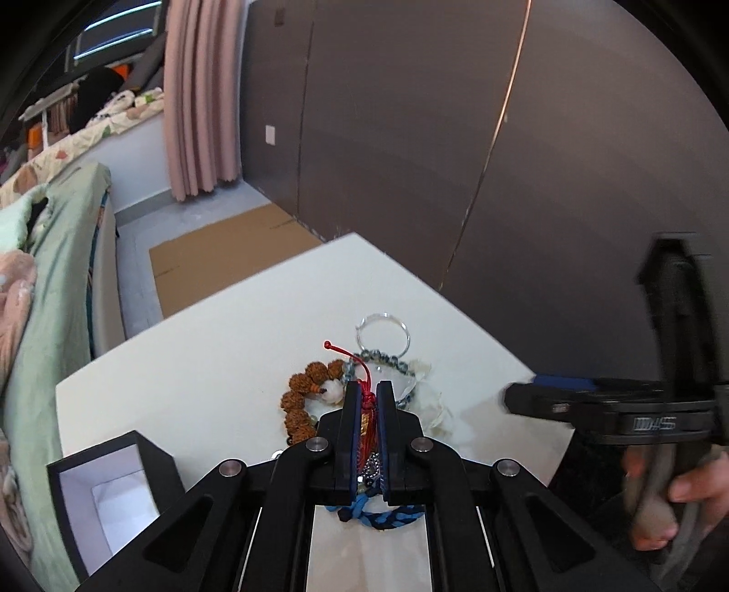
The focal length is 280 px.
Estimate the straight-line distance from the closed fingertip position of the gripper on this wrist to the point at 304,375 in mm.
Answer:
94

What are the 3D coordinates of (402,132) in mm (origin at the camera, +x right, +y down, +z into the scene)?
(90, -469, 601)

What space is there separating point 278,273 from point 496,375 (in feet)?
0.84

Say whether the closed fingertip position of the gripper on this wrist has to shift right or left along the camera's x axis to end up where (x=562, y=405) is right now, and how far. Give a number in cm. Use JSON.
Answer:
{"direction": "right", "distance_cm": 9.8}

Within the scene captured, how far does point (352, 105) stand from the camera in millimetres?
661

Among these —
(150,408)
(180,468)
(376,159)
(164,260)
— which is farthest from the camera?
(164,260)

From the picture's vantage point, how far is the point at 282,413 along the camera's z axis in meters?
0.20

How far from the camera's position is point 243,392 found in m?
0.21

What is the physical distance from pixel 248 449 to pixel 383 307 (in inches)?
7.44

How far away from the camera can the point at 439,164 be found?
0.58 meters

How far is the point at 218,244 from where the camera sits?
1029 mm

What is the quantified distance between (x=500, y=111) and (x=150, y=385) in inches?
27.39

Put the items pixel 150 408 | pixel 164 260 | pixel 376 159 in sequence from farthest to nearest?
pixel 164 260 > pixel 376 159 > pixel 150 408

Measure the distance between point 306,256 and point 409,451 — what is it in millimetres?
289

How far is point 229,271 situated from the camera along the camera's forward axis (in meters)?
0.93

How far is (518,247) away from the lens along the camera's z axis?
1.734 ft

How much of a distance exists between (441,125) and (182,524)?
713 millimetres

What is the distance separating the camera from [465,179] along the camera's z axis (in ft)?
1.80

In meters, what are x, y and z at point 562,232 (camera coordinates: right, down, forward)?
(0.385, -0.166, 0.437)

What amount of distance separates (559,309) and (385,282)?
442mm

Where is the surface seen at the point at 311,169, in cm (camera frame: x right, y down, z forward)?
(-20.9, -55.7, 94.5)

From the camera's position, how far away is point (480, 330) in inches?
11.15

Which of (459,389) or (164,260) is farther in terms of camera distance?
(164,260)

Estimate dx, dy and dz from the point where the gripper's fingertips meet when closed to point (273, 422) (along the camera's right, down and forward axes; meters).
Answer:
(-0.072, 0.047, 0.067)

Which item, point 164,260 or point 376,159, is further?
point 164,260

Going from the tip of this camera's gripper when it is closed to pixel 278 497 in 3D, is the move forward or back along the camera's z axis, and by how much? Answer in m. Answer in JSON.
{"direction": "back", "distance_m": 0.076}

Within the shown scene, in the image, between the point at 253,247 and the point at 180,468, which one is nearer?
the point at 180,468
